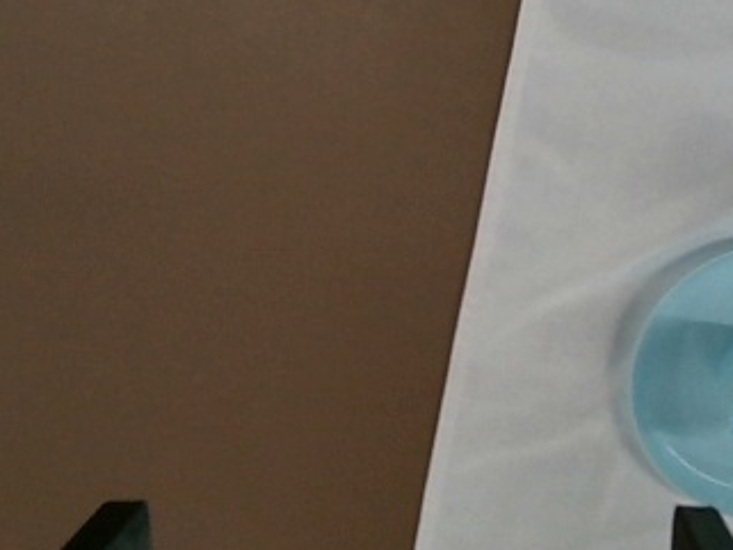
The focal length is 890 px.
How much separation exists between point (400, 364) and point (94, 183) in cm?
23.1

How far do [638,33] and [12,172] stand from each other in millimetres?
410

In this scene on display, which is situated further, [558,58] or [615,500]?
[615,500]

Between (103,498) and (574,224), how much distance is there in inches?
14.78

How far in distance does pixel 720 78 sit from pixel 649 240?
0.11 m

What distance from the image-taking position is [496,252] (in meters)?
0.56

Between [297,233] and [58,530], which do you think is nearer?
[297,233]

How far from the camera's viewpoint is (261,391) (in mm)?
608

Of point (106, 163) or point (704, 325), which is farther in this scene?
point (106, 163)

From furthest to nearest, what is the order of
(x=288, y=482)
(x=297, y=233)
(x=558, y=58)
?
(x=288, y=482) → (x=297, y=233) → (x=558, y=58)

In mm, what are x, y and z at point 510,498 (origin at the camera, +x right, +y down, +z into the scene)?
(98, 150, 596)

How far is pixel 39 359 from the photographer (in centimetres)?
62.9

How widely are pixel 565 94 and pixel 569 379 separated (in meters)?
0.18

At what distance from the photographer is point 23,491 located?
0.66 metres

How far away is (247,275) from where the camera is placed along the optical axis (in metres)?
0.59

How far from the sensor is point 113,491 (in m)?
0.64

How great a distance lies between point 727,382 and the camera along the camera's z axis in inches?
21.61

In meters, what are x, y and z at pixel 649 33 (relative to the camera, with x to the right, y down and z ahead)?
(0.171, -0.146, 0.512)

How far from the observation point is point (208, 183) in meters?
0.58

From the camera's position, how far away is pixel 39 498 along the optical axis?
2.145ft

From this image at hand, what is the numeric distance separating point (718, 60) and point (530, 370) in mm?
228

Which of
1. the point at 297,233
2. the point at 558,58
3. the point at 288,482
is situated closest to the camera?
the point at 558,58

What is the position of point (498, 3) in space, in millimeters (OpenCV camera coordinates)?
(81, -165, 524)
